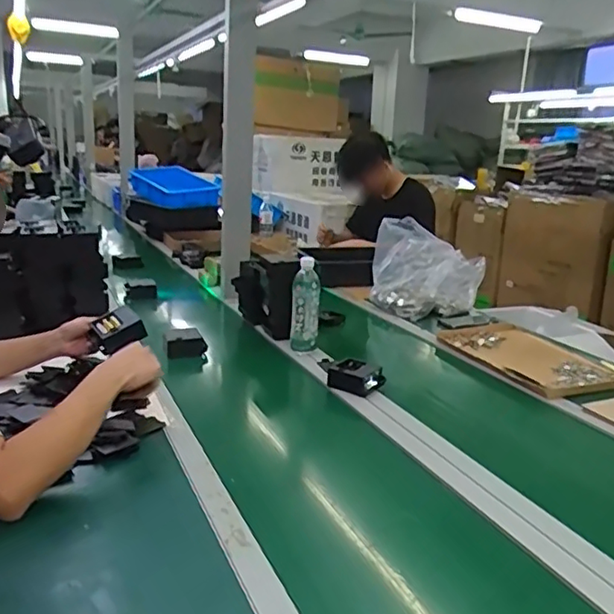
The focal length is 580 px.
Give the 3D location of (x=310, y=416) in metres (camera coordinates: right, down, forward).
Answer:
(0.008, 0.276, 1.465)

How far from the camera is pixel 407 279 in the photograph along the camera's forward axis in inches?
72.62

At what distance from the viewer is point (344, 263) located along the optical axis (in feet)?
6.77

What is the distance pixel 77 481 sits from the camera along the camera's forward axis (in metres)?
0.84

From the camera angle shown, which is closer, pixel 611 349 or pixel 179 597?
pixel 179 597

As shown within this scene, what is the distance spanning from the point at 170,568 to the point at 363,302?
1.24 m

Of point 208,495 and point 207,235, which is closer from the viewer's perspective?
point 208,495

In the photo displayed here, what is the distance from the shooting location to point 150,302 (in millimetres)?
1907

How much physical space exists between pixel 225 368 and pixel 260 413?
284 millimetres

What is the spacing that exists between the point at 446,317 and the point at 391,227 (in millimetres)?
324

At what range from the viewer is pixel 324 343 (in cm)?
190.7

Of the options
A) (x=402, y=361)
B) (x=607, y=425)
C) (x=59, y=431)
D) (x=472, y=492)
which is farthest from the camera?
(x=402, y=361)

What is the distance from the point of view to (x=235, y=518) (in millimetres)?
760

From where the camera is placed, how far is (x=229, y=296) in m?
1.76

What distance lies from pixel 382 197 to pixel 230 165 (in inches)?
46.43

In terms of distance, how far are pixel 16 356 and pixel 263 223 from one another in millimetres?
1863

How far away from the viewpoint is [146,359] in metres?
0.92

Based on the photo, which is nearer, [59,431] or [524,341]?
[59,431]

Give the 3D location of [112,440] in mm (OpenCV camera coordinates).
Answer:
(-304, 209, 911)

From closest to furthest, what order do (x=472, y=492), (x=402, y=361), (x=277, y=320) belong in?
(x=472, y=492)
(x=277, y=320)
(x=402, y=361)

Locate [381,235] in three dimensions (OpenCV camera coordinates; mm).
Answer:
(235, -223, 1830)

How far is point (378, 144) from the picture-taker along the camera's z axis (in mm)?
2739

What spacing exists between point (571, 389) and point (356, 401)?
45.2cm
